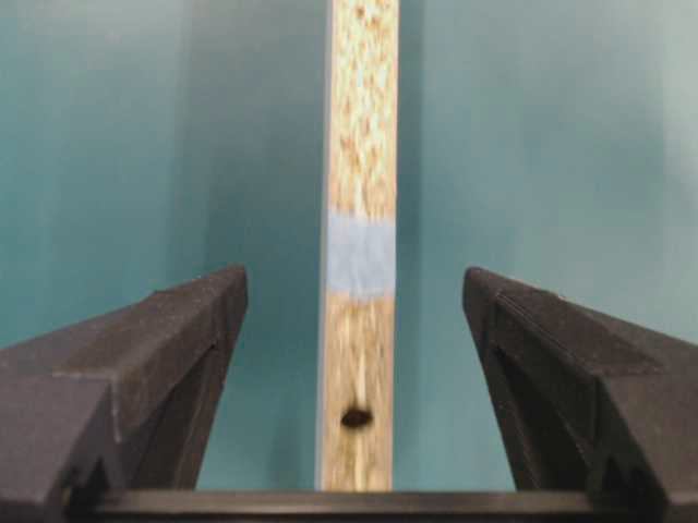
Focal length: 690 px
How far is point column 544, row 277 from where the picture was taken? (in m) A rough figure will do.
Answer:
0.20 m
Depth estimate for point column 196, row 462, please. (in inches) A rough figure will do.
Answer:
5 in
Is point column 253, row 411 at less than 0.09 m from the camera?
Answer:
nope
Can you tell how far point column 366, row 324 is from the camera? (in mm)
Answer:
151 mm
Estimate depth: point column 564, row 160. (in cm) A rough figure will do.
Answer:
21 cm
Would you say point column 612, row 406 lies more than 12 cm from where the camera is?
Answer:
nope
